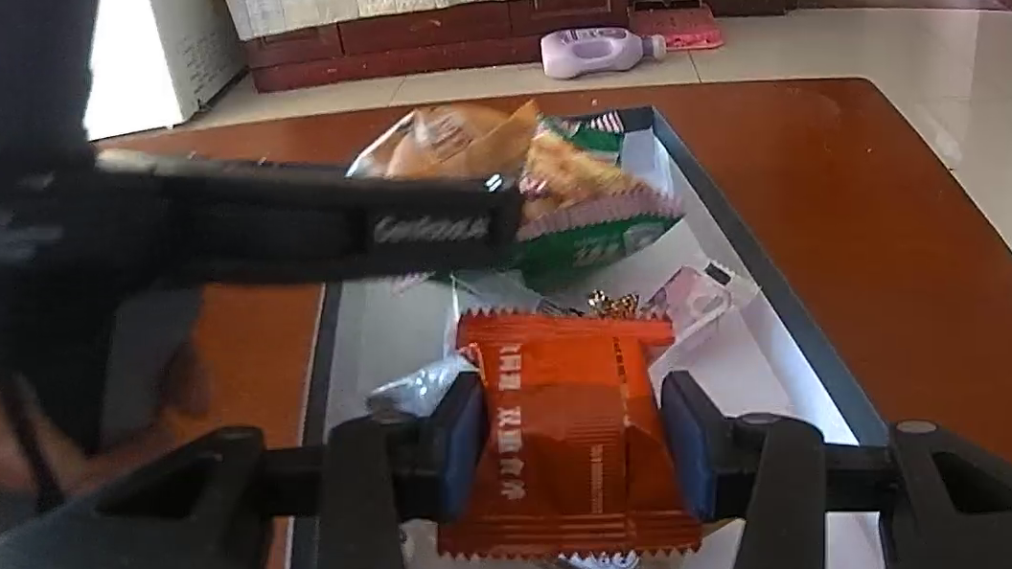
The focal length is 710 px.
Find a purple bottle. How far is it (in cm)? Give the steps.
Pixel: (597, 51)
Edges: (542, 58), (653, 42)
Apparent size = sqrt((653 - 542)**2 + (58 - 42)**2) = 112 px
Physical size ~ 30.7 cm
Distance = focal length * physical size / apparent size = 710 * 30.7 / 112 = 194.6 cm
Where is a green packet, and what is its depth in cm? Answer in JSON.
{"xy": [597, 238], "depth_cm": 27.3}
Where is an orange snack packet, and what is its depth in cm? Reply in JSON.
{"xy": [568, 373], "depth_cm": 12.7}
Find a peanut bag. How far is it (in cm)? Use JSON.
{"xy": [444, 142], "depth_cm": 22.8}
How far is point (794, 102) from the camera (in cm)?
49.5
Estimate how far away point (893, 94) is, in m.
1.64
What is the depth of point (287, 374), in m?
0.30
